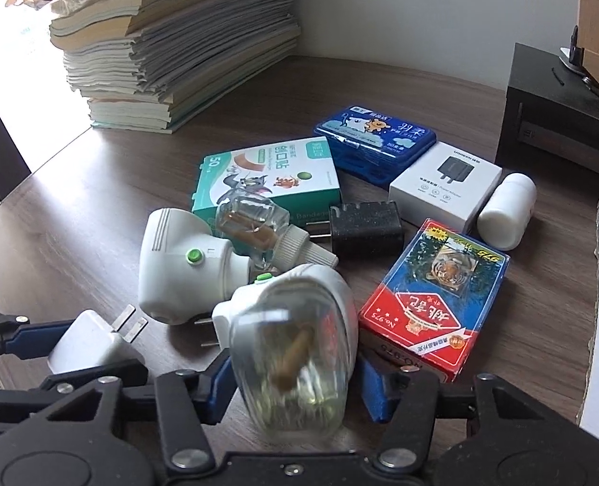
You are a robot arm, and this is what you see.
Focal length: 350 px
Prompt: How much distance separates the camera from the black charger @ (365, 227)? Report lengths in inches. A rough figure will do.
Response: 8 inches

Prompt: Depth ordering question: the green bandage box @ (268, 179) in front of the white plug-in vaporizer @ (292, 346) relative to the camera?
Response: Nope

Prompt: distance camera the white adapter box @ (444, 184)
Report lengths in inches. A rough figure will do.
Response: 9 inches

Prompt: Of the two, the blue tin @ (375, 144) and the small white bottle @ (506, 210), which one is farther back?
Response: The blue tin

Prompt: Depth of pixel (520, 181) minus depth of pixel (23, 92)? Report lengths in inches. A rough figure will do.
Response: -9 inches

